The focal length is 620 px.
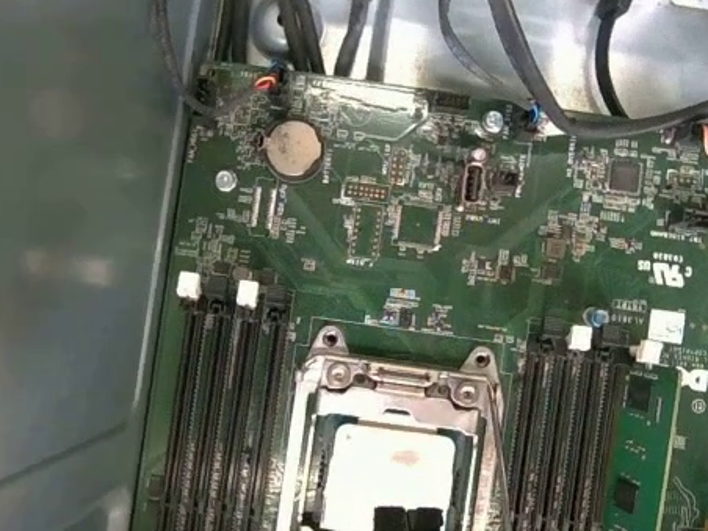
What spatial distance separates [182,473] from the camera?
22.2 cm

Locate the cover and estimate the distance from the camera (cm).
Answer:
[401, 376], 21.9 cm

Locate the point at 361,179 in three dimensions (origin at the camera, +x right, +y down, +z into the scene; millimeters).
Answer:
(3, -31, 231)

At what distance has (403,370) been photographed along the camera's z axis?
8.70 inches

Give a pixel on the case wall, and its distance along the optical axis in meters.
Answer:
[19, 226], 0.138 meters

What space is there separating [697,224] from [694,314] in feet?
0.108

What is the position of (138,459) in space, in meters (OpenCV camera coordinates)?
(-0.079, 0.072, 0.227)

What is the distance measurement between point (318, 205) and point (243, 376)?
6.8 cm

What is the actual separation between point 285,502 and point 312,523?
12mm

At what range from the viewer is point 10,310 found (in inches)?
5.44

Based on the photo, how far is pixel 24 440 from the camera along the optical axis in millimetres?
150

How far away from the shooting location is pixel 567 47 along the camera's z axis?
0.246 metres

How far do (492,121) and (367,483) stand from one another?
0.454 feet

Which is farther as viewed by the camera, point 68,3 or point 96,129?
point 96,129

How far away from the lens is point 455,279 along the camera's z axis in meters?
0.228

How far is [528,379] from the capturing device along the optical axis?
22.1 cm

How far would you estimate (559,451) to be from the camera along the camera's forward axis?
218 mm

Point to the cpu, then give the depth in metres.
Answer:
(386,478), 0.215 metres

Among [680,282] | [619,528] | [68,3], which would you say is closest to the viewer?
[68,3]

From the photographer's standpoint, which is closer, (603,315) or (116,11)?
(116,11)
